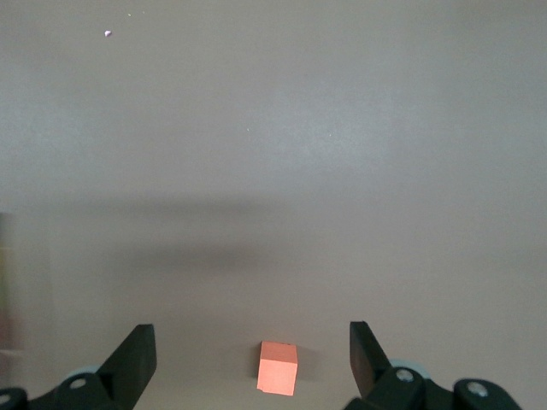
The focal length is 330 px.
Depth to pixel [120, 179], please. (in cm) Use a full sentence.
The camera sees pixel [120, 179] at a depth of 55.7cm.
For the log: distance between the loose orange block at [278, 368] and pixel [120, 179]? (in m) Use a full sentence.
The 3D distance between the loose orange block at [278, 368] and pixel [120, 179] comes to 0.412m.
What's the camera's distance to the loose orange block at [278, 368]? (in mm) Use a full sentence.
In camera coordinates, the loose orange block at [278, 368] has a depth of 545mm.
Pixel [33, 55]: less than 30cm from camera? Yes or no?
No
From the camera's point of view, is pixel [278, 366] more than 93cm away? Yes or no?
No
